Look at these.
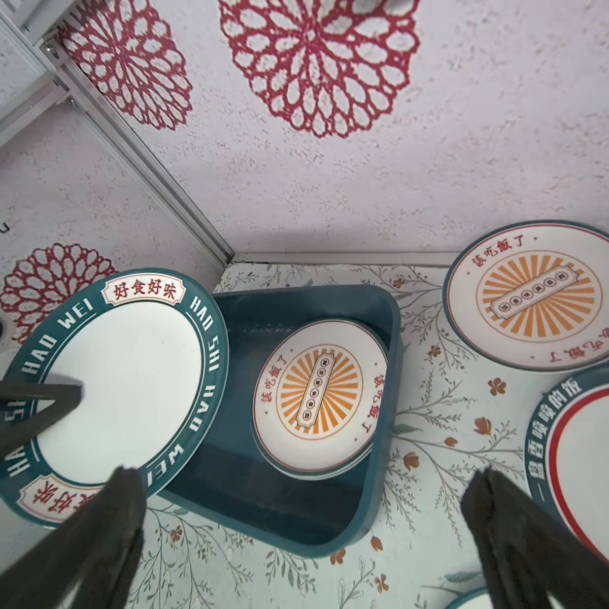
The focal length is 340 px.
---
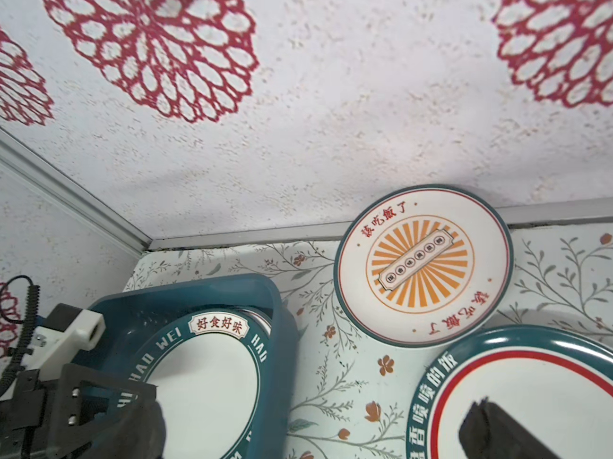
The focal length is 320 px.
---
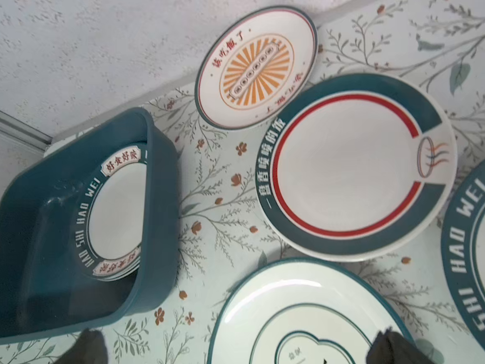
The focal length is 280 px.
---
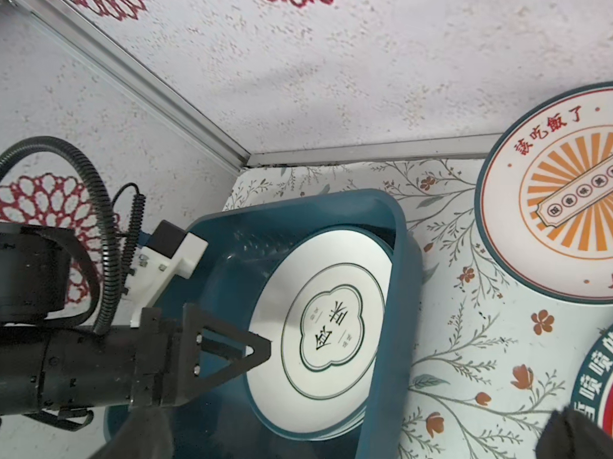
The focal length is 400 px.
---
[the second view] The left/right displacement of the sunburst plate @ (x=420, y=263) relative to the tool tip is 10.8 centimeters to the right.
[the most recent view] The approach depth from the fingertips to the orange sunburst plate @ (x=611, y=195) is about 20.8 centimeters.
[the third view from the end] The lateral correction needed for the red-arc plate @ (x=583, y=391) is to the right.
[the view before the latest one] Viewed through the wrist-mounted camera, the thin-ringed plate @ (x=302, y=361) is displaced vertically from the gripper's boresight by 14.8 centimeters down.
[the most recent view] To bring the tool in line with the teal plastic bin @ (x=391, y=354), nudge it right.
